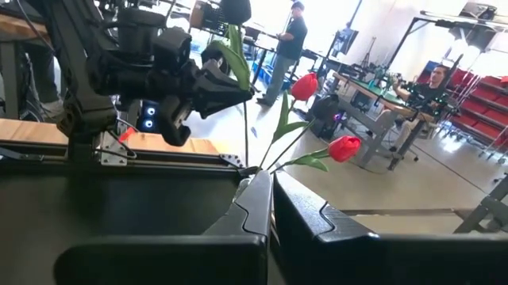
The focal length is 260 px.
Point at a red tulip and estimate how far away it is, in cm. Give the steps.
Pixel: (344, 146)
Edge pixels: (331, 156), (358, 138)
Apparent size = sqrt((358 - 331)^2 + (156 - 138)^2) = 32 px
True size ≈ 4.5 cm
Depth = focal length * true size / apparent size = 260 * 4.5 / 32 = 36.6 cm
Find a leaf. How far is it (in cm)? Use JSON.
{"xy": [233, 59], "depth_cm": 35.0}
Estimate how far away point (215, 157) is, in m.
0.71
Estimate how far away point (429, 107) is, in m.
3.16
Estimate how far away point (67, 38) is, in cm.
43.1
